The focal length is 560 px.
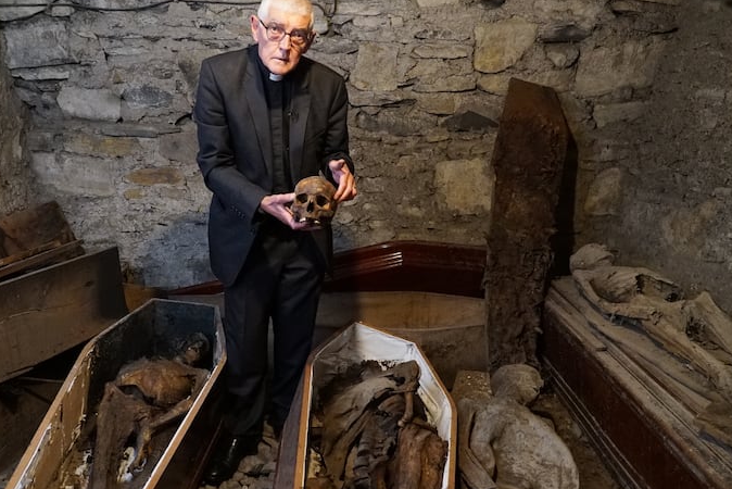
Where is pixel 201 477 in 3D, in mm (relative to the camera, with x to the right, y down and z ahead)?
(-685, 968, 2309)

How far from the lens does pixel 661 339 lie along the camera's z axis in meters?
2.23

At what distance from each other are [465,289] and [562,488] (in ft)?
4.52

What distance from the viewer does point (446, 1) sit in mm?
2805

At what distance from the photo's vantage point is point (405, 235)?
3220mm

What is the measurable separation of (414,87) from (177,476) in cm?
211

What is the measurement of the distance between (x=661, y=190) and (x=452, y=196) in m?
1.03

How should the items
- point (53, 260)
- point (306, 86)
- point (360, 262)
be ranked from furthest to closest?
point (360, 262), point (53, 260), point (306, 86)

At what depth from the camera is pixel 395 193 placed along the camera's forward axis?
3.14 m

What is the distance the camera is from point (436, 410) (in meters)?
2.17

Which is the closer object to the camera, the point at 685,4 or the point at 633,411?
the point at 633,411

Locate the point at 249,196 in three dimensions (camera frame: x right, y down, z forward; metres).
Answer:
(-0.40, -0.17, 1.93)

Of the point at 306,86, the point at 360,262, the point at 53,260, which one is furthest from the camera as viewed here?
the point at 360,262

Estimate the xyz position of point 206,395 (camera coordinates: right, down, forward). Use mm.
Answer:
(-610, 576, 2132)

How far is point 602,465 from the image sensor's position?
243cm

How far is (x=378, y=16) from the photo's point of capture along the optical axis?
281cm

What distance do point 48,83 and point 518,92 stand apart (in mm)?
2466

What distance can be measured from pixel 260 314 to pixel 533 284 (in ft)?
4.51

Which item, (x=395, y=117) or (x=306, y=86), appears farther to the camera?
(x=395, y=117)

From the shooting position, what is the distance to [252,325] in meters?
2.29

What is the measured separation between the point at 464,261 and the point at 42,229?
220 cm

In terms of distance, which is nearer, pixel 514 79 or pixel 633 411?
pixel 633 411

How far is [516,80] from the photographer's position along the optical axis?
2.90 metres
